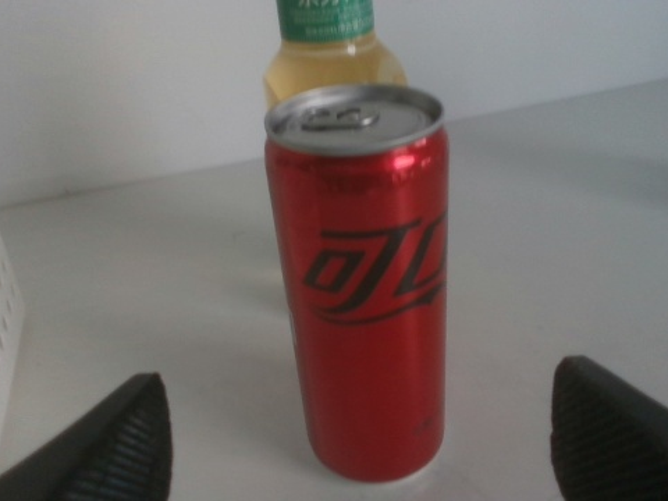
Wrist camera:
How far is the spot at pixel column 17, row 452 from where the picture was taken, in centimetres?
26.8 centimetres

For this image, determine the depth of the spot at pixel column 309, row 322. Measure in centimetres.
19.8 centimetres

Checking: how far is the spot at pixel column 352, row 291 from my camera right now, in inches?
7.2 inches

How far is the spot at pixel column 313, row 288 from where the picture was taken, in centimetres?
18.7 centimetres

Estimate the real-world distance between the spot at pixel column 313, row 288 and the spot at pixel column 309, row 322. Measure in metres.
0.016 metres

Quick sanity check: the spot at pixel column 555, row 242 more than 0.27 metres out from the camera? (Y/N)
Y

